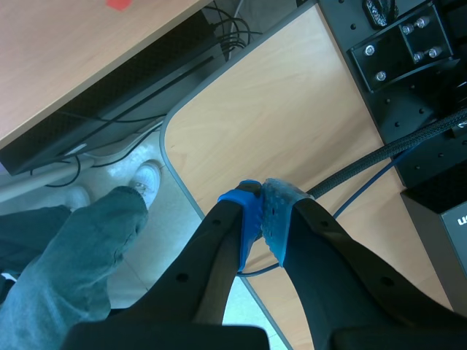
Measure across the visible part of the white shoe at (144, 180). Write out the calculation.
True span: about 10.7 cm
Opposite edges: (134, 174), (158, 189)
Span in the image = sqrt((158 - 134)^2 + (189 - 174)^2) = 28 px
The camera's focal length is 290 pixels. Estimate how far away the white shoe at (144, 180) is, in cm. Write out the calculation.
Depth = focal length * true span / span in the image = 290 * 10.7 / 28 = 110.8 cm
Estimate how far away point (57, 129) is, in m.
0.516
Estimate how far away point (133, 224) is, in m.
0.960
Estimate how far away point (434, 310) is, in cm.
5.9
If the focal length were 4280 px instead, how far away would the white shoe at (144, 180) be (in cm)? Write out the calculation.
Depth = focal length * true span / span in the image = 4280 * 10.7 / 28 = 1635.6 cm
